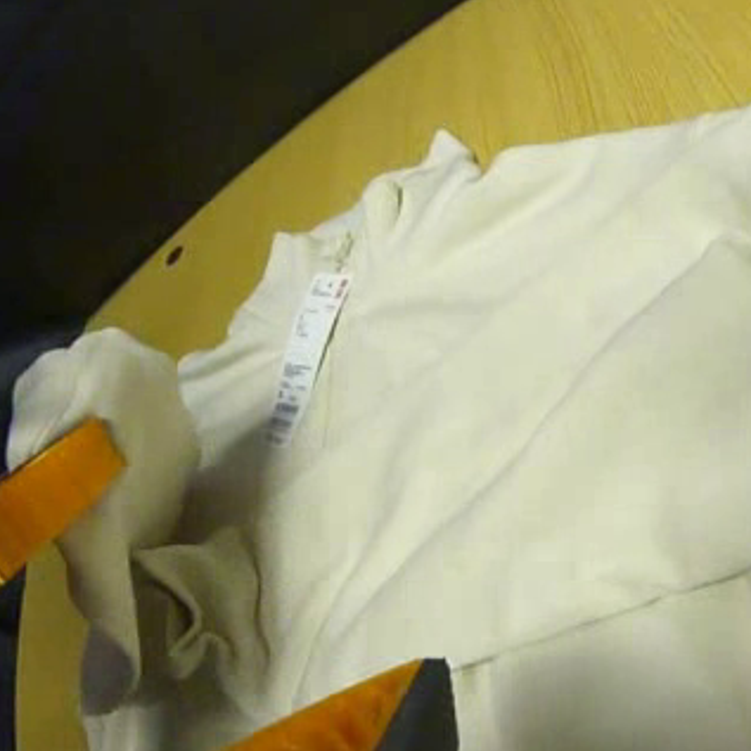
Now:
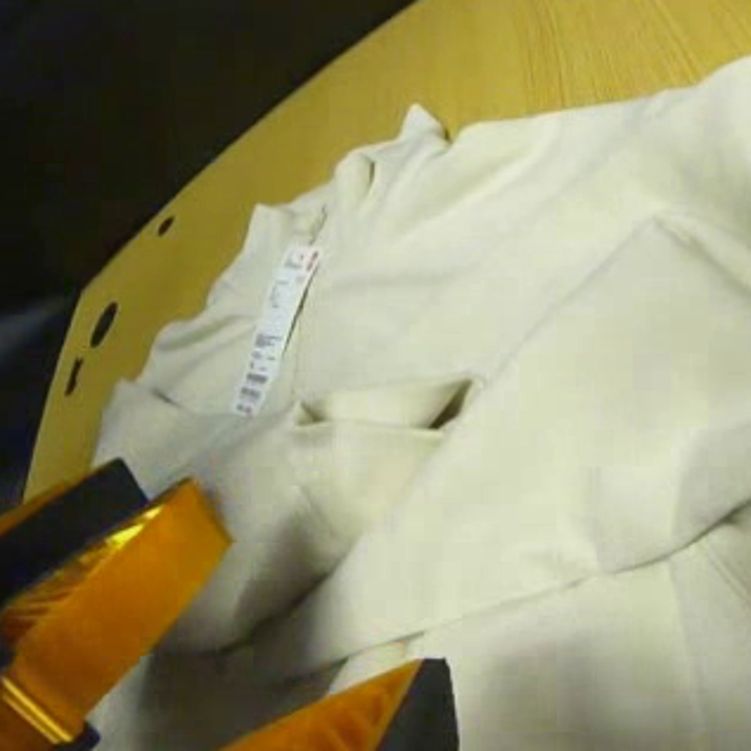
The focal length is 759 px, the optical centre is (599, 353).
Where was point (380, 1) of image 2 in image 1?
[393, 27]
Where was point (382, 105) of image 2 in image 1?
[401, 131]
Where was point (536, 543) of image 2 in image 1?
[612, 562]
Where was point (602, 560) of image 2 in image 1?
[683, 577]
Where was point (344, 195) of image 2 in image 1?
[372, 221]
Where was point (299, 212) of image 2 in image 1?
[324, 238]
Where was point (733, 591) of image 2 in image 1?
out of view
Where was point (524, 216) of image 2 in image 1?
[569, 238]
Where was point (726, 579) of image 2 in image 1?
out of view
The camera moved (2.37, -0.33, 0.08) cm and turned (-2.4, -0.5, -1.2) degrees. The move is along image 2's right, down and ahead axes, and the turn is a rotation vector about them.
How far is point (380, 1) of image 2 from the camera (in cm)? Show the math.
Same point in image 1: (393, 27)
Lens distortion: too large to triangulate
Depth ≈ 58.6 cm
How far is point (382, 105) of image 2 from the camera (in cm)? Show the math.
Same point in image 1: (401, 131)
Lens distortion: too large to triangulate
Depth ≈ 52.1 cm
